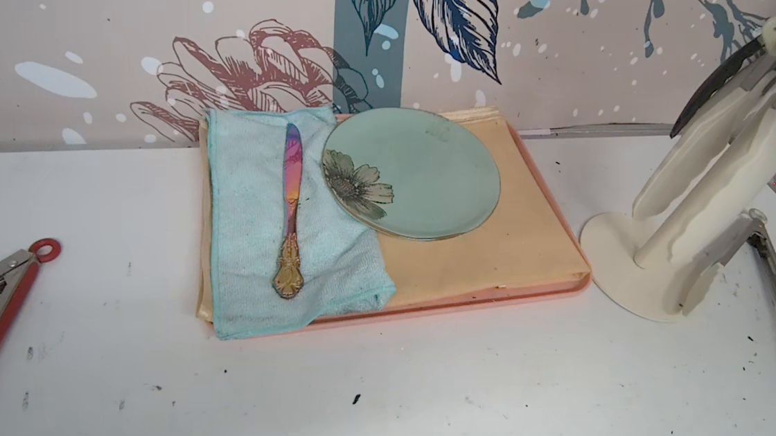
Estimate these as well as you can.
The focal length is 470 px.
Looking at the teal plate at <407, 169>, how wide is it? Answer: approximately 19.6 cm
Give me the range from the camera to the blue cloth at <348, 285>. Answer: approximately 38.9 cm
Camera distance of the teal plate at <407, 169>? Answer: approximately 53.0 cm
